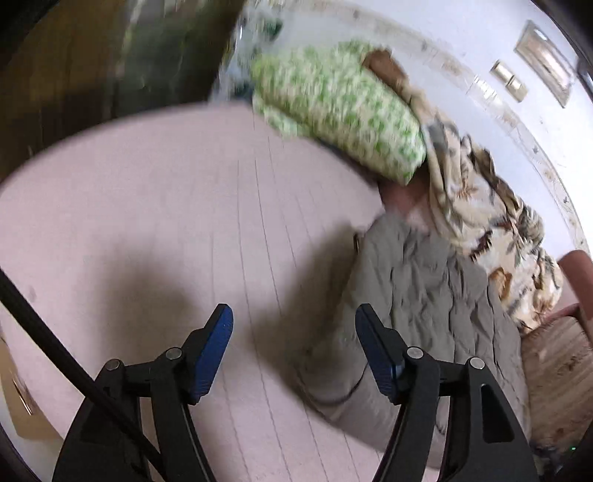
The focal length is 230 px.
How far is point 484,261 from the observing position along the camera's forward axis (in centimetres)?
50.3

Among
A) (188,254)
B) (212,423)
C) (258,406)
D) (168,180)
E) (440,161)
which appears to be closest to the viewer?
(212,423)

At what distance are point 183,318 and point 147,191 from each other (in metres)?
0.175

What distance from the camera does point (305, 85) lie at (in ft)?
1.557

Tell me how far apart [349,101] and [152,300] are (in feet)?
1.804

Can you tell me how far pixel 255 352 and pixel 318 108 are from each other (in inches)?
21.12

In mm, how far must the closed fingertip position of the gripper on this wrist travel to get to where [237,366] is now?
91

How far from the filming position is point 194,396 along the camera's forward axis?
2.37 inches

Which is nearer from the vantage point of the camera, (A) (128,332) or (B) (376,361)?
(B) (376,361)

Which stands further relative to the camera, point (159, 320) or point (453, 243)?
point (453, 243)

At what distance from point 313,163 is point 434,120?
0.345 m

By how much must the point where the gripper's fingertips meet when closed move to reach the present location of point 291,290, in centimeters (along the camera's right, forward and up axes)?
(-0.3, 12.2, -1.3)

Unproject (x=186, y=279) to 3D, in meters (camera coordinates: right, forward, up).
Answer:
(-0.103, 0.201, -0.030)

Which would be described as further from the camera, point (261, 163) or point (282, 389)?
point (261, 163)

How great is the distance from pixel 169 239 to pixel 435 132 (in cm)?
59.7

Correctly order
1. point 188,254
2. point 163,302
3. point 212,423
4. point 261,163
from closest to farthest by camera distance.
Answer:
1. point 212,423
2. point 163,302
3. point 188,254
4. point 261,163

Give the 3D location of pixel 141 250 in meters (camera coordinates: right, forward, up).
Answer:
(-0.154, 0.193, -0.003)

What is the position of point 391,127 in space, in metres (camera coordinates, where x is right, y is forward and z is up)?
(0.220, 0.439, 0.274)

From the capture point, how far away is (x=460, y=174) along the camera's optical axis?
472 millimetres

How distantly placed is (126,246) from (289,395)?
0.211 meters

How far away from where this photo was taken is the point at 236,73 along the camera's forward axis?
26.00 inches

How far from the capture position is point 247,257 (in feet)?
0.833

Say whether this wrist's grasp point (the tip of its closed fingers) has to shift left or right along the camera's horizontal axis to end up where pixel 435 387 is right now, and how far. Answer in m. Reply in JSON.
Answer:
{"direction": "right", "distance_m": 0.043}

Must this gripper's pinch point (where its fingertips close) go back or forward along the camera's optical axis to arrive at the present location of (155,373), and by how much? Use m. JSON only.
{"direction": "back", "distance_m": 0.071}

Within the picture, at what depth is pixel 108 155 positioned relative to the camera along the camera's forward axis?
9.67 inches

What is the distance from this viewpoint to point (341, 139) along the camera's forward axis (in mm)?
516

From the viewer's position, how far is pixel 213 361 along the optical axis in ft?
0.269
